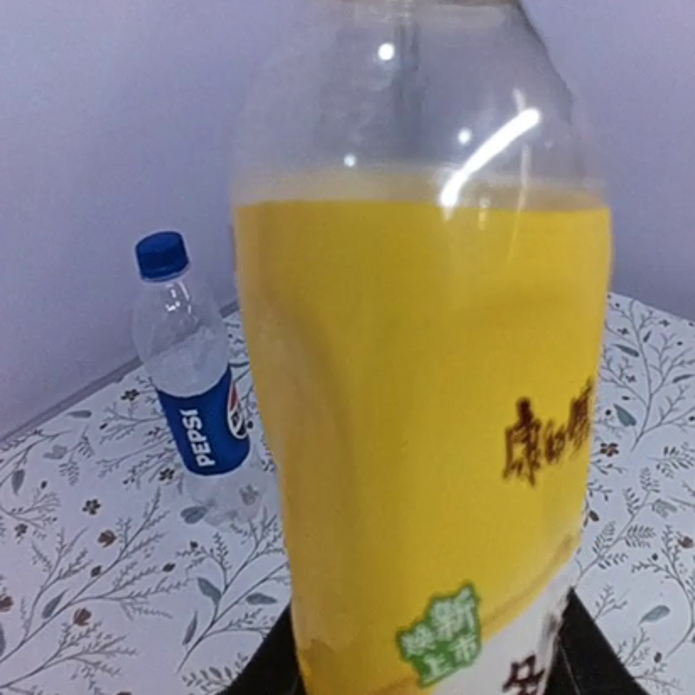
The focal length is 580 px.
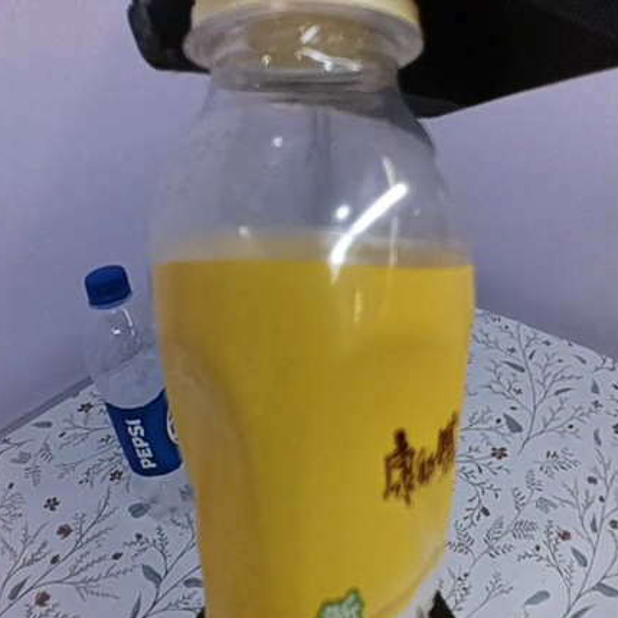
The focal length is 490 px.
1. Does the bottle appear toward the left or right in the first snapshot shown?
Left.
